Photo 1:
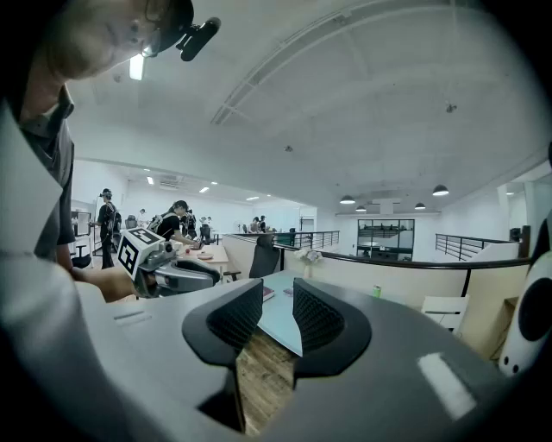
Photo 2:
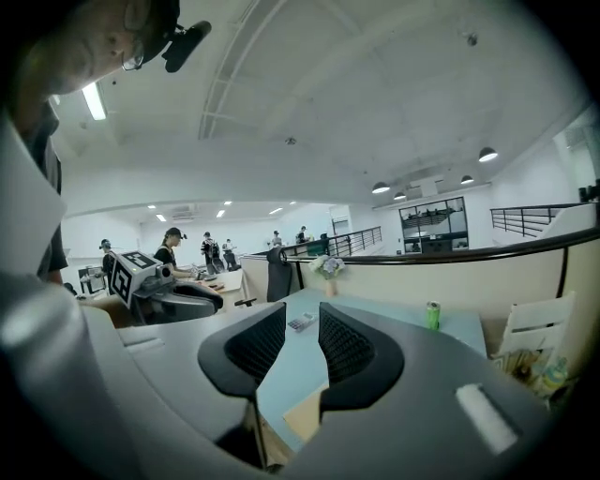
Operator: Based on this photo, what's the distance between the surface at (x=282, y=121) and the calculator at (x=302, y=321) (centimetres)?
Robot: 328 centimeters.
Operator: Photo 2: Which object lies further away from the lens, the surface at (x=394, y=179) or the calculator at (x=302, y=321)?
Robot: The surface at (x=394, y=179).
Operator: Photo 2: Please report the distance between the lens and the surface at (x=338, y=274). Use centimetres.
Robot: 97 centimeters.
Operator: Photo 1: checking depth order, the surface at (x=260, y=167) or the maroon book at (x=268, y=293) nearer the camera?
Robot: The maroon book at (x=268, y=293).
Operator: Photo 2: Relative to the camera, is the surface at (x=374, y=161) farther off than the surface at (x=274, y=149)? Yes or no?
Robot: Yes.
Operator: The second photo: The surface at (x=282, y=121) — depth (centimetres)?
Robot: 243 centimeters.
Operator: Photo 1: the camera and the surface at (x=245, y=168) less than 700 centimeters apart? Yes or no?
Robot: Yes.
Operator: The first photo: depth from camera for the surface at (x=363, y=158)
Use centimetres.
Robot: 346 centimeters.
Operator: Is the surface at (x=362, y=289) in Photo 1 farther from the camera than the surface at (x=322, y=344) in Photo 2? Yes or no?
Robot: Yes.
